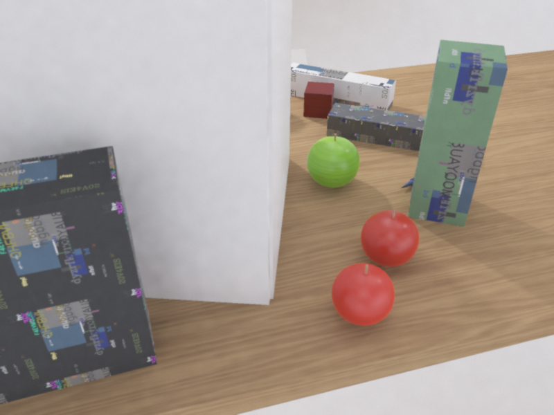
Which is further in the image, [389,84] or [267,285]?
[389,84]

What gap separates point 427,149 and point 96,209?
0.39 meters

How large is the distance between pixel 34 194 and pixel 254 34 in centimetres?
19.3

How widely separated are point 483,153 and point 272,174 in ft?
0.89

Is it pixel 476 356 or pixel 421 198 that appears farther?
pixel 476 356

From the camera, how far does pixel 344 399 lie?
4.800 ft

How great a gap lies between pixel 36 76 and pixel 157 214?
0.507 ft

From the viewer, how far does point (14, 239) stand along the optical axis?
36.7 cm

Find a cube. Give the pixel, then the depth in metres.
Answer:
(318, 99), 0.870 metres

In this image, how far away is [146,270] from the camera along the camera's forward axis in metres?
0.53

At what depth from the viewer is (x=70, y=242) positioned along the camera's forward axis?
1.254ft

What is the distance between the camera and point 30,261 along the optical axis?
0.38 m

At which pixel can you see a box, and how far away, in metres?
(376,126), 0.802 metres

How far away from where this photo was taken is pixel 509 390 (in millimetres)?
1487

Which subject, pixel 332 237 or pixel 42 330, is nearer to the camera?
pixel 42 330

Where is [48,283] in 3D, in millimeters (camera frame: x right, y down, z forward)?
(-174, 58, 397)

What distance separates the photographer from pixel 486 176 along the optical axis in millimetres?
747

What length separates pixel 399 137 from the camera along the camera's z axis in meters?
0.80

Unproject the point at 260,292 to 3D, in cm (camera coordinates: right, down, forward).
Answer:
(-1.7, 8.7, 53.7)
